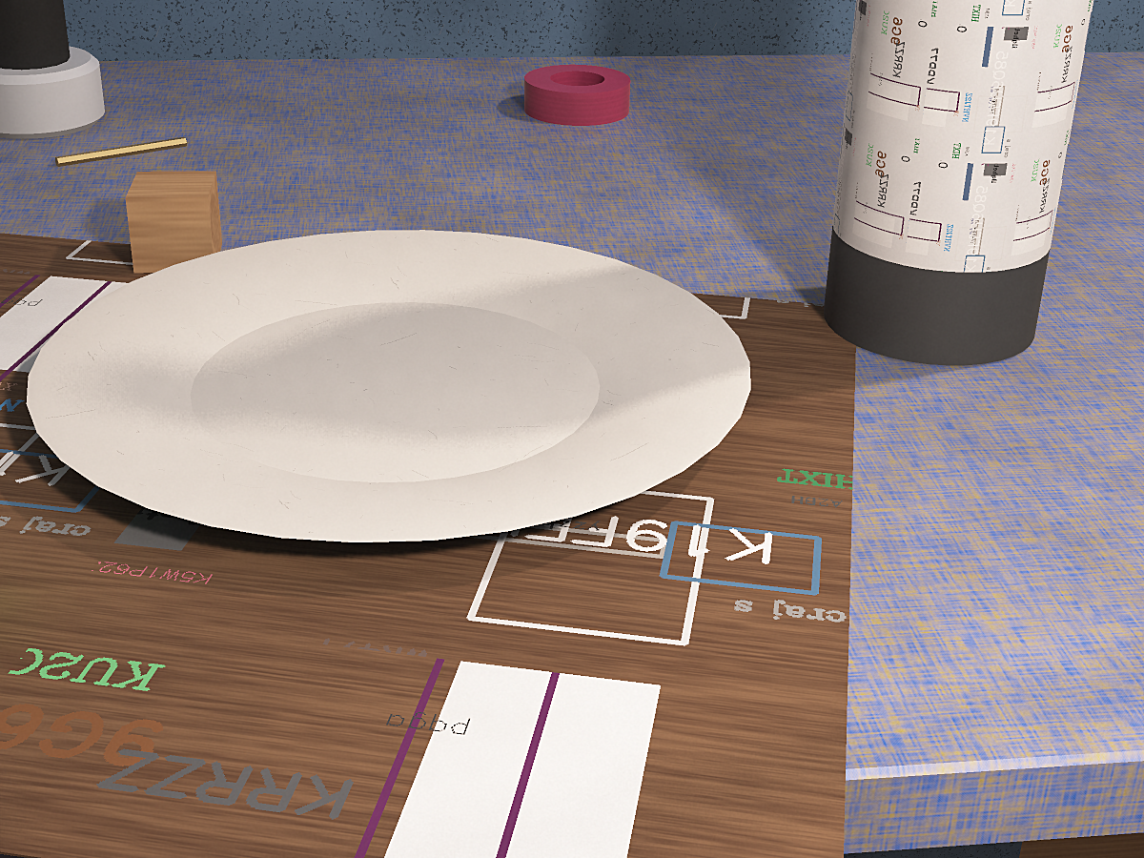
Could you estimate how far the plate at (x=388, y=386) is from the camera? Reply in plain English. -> From the viewpoint of this photo, the plate at (x=388, y=386) is 595 mm away.
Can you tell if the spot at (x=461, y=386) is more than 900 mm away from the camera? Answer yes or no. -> no
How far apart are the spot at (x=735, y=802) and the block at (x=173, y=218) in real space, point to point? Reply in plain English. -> Going straight from the spot at (x=735, y=802) to the block at (x=173, y=218) covers 404 mm.
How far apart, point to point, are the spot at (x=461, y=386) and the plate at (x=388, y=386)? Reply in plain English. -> Measured point to point, the spot at (x=461, y=386) and the plate at (x=388, y=386) are 27 mm apart.
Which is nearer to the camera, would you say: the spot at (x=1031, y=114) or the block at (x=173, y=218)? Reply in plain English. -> Of the spot at (x=1031, y=114) and the block at (x=173, y=218), the lower depth value goes to the spot at (x=1031, y=114).
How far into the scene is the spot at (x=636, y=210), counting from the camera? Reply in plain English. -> In this image, the depth of the spot at (x=636, y=210) is roughly 786 mm.
